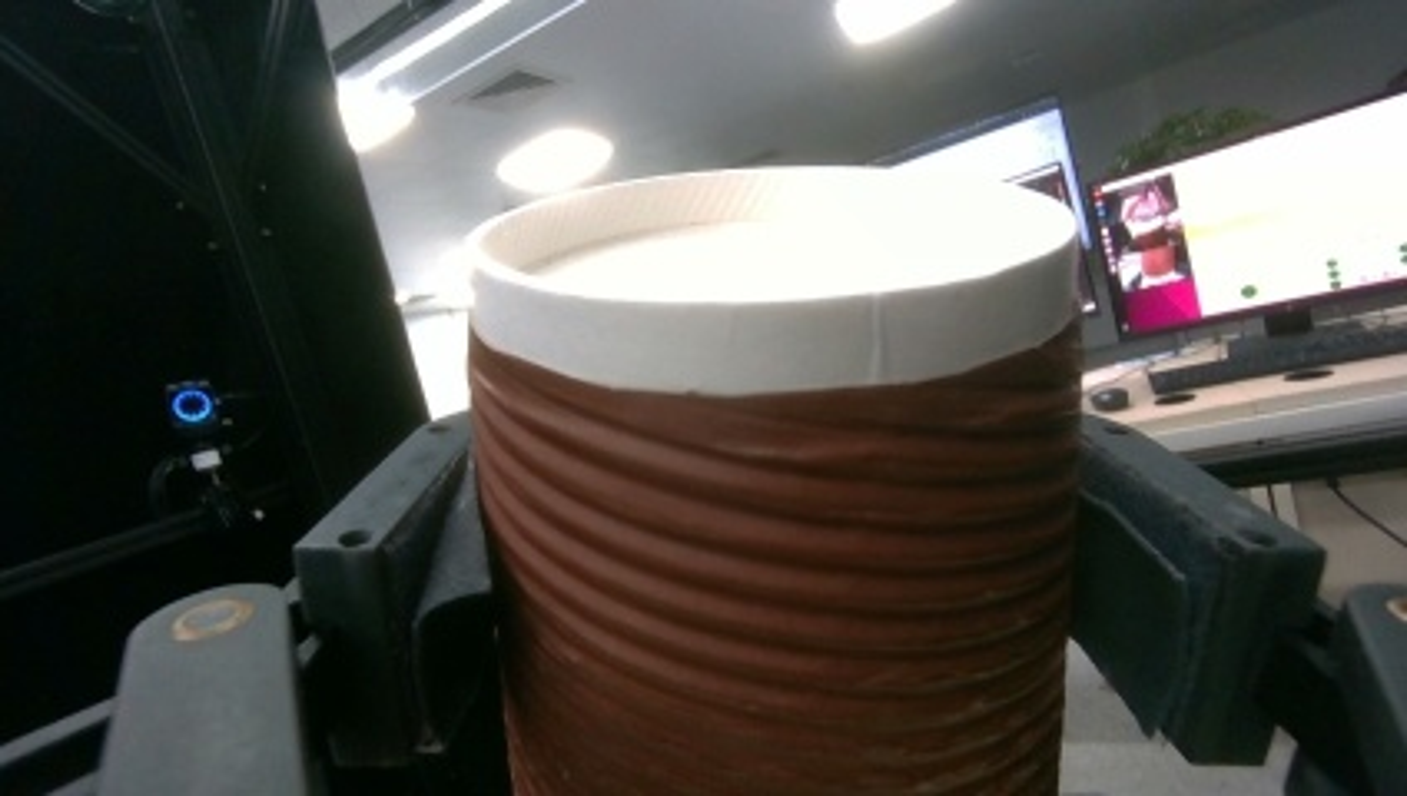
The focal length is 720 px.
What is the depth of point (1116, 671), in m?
0.080
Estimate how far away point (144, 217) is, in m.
1.275
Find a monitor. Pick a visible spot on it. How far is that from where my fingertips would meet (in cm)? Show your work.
Where the fingertips would meet: pixel (759, 440), depth ≈ 11.2 cm
Monitor: pixel (1252, 230), depth ≈ 141.1 cm
Ahead = object depth − fingertip depth = 141.1 − 11.2 = 129.9 cm
Right of the fingertips ≈ 107.6 cm
Down from the fingertips ≈ -33.7 cm
Distance = √(ahead² + right² + down²) = √(129.9² + 107.6² + (-33.7)²) = 172.0 cm
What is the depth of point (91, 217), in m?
1.218
